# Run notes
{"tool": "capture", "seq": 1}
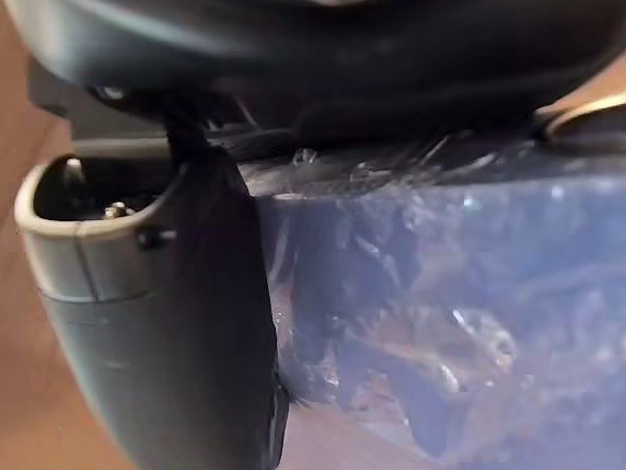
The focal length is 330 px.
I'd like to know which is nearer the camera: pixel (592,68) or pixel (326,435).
pixel (592,68)
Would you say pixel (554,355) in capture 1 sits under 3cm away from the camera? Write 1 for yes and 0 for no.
0
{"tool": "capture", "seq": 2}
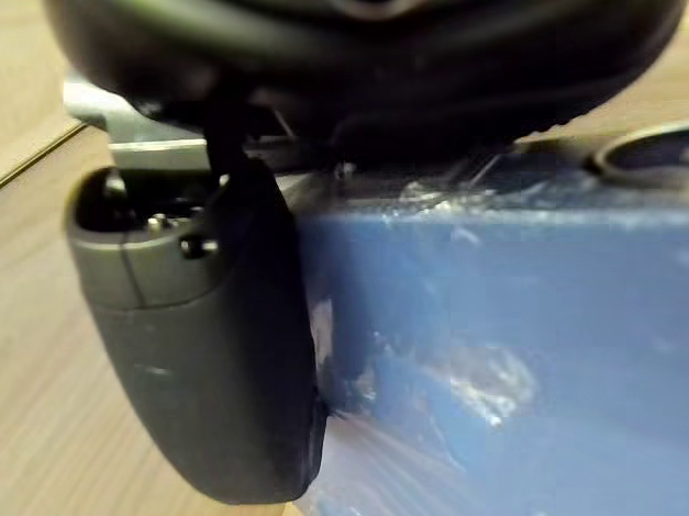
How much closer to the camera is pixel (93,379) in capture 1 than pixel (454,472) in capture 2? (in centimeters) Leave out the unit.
3.4
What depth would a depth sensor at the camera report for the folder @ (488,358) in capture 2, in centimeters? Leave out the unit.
6.4
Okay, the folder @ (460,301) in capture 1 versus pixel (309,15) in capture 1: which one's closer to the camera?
pixel (309,15) in capture 1
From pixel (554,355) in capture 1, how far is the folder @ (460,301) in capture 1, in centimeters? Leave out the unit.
2.1
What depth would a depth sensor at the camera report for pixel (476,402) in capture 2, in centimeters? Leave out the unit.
7.7
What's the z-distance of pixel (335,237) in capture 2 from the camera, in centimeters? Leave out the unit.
6.4
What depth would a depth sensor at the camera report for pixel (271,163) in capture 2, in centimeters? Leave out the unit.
7.3
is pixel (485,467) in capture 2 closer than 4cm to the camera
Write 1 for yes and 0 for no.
0
